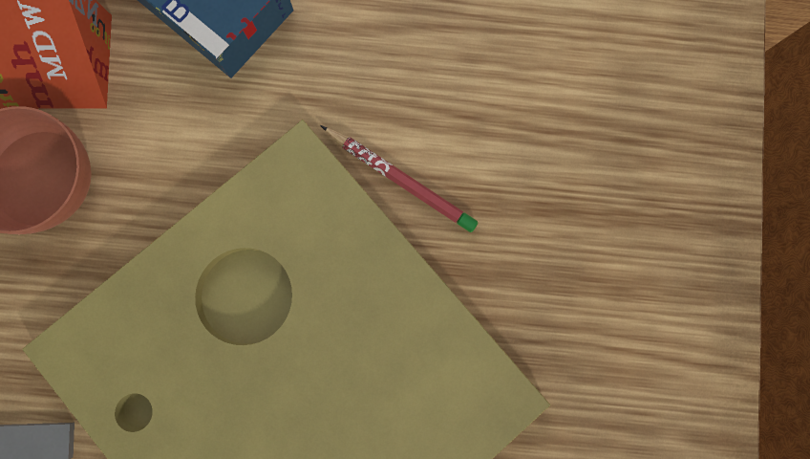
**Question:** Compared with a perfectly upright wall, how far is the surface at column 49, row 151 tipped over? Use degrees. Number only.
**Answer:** 90

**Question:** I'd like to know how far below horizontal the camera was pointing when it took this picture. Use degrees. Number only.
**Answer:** 83

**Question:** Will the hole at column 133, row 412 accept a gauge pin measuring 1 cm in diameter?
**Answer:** Yes.

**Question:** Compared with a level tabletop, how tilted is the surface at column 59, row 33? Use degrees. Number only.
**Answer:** 46

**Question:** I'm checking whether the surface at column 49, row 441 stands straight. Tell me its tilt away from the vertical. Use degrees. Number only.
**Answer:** 90

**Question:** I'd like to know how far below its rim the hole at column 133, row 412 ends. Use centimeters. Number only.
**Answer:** 1

